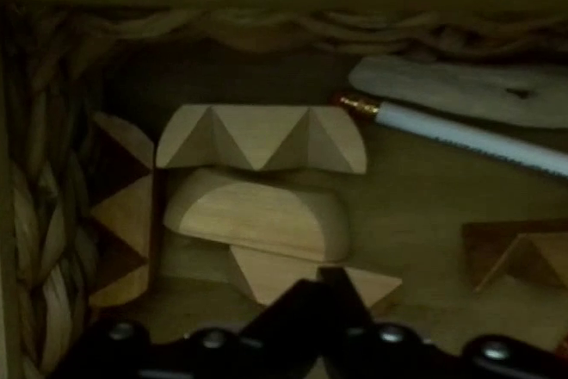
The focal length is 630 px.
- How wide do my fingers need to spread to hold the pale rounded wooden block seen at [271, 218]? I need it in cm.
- 2.3 centimeters
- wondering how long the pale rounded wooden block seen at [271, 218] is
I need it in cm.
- 6.7 centimeters
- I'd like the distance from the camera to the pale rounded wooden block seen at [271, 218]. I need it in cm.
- 22.7 centimeters
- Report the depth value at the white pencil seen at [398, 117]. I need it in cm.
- 21.9 centimeters
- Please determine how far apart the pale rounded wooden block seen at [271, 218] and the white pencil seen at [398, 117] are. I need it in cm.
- 5.6 centimeters
